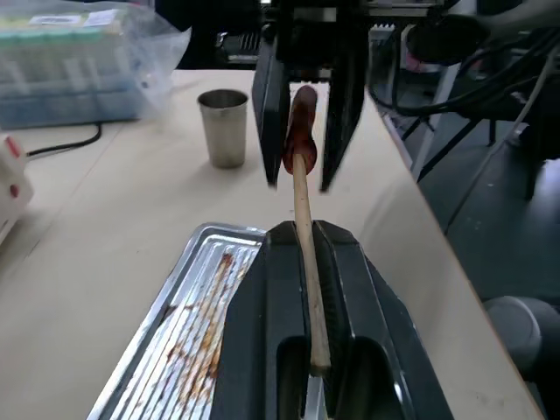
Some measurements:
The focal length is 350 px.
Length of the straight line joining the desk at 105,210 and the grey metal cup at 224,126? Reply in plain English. The real-world distance between the desk at 105,210 and the grey metal cup at 224,126 is approximately 16.3 cm.
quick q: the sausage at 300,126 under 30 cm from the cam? yes
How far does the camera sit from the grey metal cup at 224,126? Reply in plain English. Along the camera's viewing axis, the grey metal cup at 224,126 is 40.5 cm out.
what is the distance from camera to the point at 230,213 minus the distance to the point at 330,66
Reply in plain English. The camera's distance to the point at 230,213 is greater than its distance to the point at 330,66 by 21.6 cm.
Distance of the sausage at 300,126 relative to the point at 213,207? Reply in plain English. Measured point to point, the point at 213,207 and the sausage at 300,126 are 25.4 cm apart.
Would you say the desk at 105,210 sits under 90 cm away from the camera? yes
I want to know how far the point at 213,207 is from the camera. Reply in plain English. The distance from the camera to the point at 213,207 comes out to 38.0 cm.
